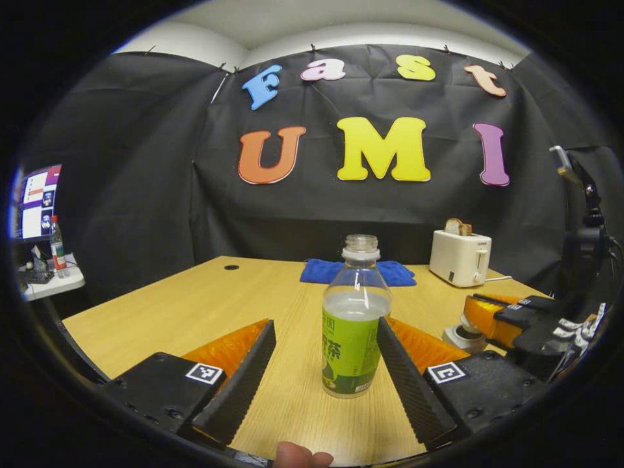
Of point column 299, row 369 and point column 239, row 305, the camera is closer to point column 299, row 369.
Of point column 162, row 153 and point column 498, row 268, the camera is closer to point column 498, row 268.
Of point column 408, row 231 and point column 189, row 332, the camera is closer to point column 189, row 332.
The photo places point column 303, row 184 at a depth of 72.0 centimetres.
